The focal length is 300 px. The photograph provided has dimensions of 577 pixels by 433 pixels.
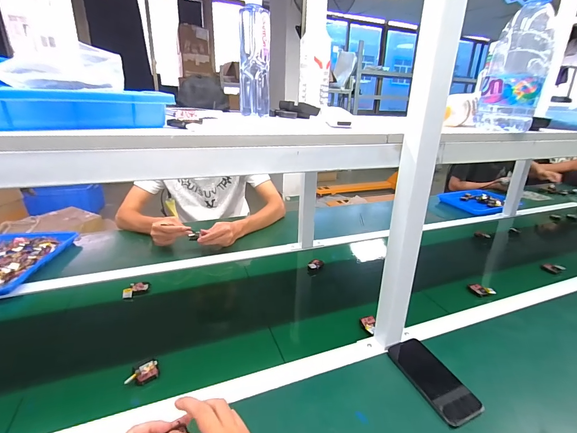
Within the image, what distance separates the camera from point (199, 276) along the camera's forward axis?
37.41 inches

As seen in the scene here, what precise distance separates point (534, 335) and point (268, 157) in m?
0.618

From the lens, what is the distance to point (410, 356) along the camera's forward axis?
0.566 m

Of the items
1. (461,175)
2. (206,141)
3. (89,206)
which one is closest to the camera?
(206,141)

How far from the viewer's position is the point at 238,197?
125.7 centimetres

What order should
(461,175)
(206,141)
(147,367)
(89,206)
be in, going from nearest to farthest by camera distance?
(206,141) → (147,367) → (461,175) → (89,206)

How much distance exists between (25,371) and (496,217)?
1704mm

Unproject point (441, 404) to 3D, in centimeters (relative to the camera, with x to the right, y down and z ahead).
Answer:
(24.9, 30.3, 48.8)

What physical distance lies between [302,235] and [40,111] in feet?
2.266

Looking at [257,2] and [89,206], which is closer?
[257,2]

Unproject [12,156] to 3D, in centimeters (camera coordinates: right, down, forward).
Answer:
(-28.4, -6.3, 32.7)

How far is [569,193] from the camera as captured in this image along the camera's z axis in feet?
4.330

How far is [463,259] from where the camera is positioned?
1364 millimetres

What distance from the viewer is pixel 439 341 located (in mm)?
580

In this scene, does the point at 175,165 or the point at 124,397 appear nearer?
the point at 175,165

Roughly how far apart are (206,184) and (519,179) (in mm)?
1188

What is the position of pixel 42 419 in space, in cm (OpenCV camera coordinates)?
(-35.9, 29.6, 47.8)

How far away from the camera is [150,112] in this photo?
1.311ft

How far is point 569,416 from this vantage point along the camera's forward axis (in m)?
0.457

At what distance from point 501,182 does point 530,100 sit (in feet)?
3.352

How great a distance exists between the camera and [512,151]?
22.40 inches

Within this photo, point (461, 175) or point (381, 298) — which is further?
point (461, 175)

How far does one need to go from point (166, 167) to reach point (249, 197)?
3.125 ft
